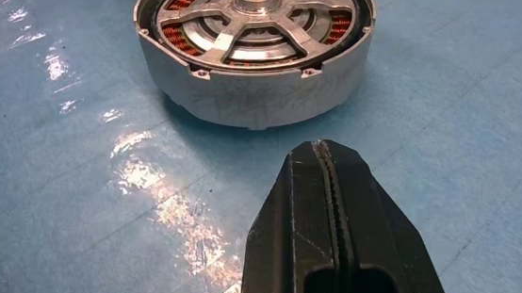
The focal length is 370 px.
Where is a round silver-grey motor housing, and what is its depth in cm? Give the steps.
Position in the image: (256, 45)
Opposite edges: (137, 28), (366, 54)
Size in the image = √((366 − 137)² + (54 − 28)²) = 230 px
True size ≈ 9.0 cm
Distance from the camera = focal length × true size / size in the image = 370 × 9.0 / 230 = 14.5 cm
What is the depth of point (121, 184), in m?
0.14
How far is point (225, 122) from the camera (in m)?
0.14
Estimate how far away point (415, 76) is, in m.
0.18
